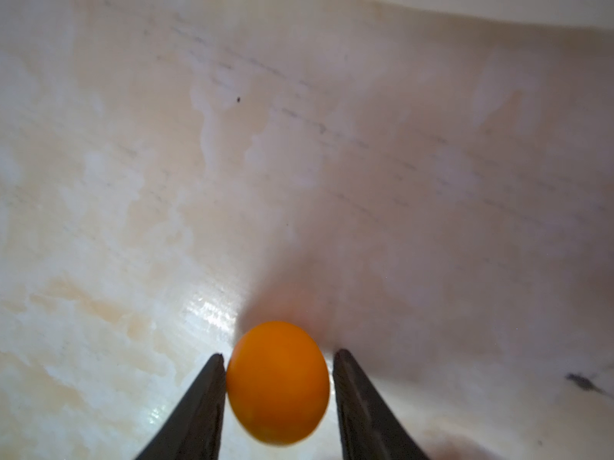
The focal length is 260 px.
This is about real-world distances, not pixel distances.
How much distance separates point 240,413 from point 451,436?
0.078 metres

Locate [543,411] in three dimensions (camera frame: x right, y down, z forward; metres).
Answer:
(0.078, 0.056, 0.097)

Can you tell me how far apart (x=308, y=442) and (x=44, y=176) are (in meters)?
0.150

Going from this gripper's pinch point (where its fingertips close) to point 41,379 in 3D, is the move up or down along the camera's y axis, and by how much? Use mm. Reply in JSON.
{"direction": "down", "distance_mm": 23}

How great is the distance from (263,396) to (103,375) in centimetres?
9.1

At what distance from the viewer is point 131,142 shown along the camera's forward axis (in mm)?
91

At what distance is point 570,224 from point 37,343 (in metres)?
0.215

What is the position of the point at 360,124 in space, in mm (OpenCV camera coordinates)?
(17, -32, 84)

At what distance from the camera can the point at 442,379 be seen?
0.098m

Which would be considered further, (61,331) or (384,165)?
(61,331)

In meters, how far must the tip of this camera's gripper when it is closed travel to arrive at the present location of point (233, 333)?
0.021

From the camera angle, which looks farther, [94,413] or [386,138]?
[94,413]

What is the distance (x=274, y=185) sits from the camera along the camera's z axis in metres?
0.090

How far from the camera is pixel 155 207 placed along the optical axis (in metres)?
0.095

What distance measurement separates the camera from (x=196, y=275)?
99 millimetres

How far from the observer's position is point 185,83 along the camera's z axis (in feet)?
0.279

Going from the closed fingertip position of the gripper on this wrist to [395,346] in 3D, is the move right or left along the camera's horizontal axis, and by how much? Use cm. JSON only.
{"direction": "right", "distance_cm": 4.2}

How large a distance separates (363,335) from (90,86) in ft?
0.439

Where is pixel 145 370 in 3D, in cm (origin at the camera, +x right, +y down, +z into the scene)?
(-7.2, 5.8, 11.0)

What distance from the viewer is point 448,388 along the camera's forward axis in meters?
0.099

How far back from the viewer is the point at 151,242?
0.321ft

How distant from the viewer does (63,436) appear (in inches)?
4.81

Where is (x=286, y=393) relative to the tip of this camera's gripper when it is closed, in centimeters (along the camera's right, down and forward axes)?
(0.5, -0.3, -2.0)

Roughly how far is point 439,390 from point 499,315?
3.2cm

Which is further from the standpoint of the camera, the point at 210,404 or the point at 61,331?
the point at 61,331
